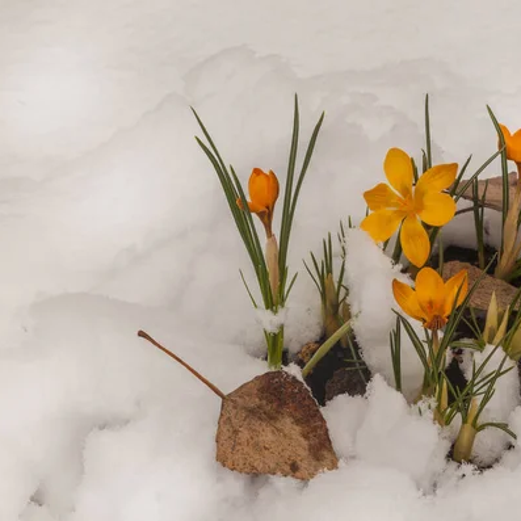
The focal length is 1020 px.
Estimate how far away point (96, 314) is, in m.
0.550
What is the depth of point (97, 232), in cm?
60.6
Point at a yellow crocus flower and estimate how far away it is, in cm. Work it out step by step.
Pixel: (410, 205)
Edge pixels: (404, 255), (435, 166)
Span in pixels = √((435 - 404)² + (255 - 166)²) = 94 px
Physical span ≈ 4.5 cm
Depth = focal length × physical span / span in pixels = 1020 × 4.5 / 94 = 48.8 cm
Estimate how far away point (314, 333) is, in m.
0.547
